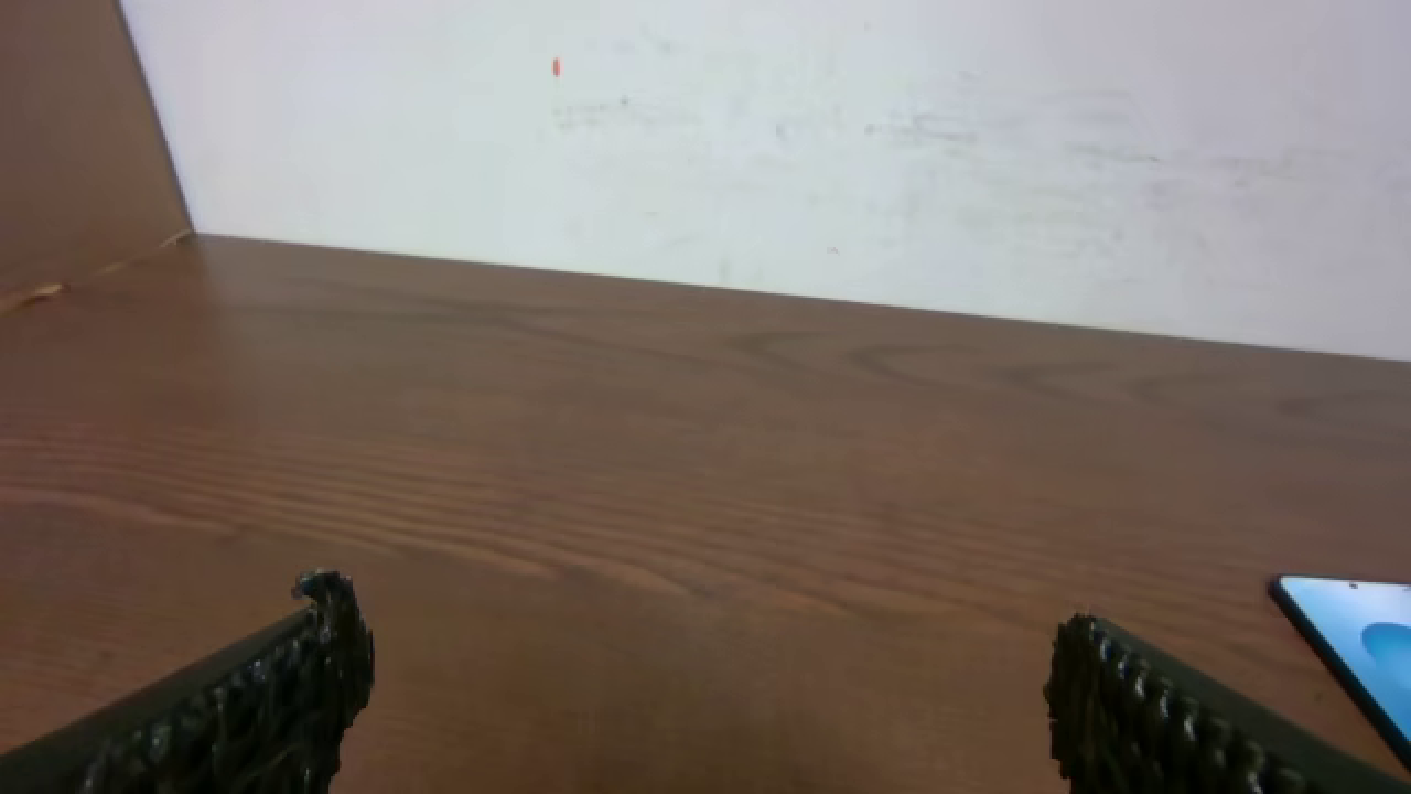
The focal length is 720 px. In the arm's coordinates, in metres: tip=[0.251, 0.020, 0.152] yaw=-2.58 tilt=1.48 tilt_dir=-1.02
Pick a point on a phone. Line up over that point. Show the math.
Phone: at (1350, 616)
Going straight down, the gripper lands: below the image
Error right in the image ≈ 0.303 m
Error up in the image ≈ 0.163 m
Image right, in the arm's axes = (cos(yaw), sin(yaw)) = (cos(-2.58), sin(-2.58)) = (-0.846, -0.533)
Image up, in the arm's axes = (-sin(yaw), cos(yaw)) = (0.533, -0.846)
Move = error right × image right + error up × image up = 0.303 × (-0.846, -0.533) + 0.163 × (0.533, -0.846) = (-0.169, -0.299) m
New position = tip + move = (0.251, 0.020) + (-0.169, -0.299) = (0.082, -0.279) m
Length of the move = √((-0.169)² + (-0.299)²) = 0.343 m
Lined up before the move (within 0.02 m)? 0.343 ≥ 0.02, so no
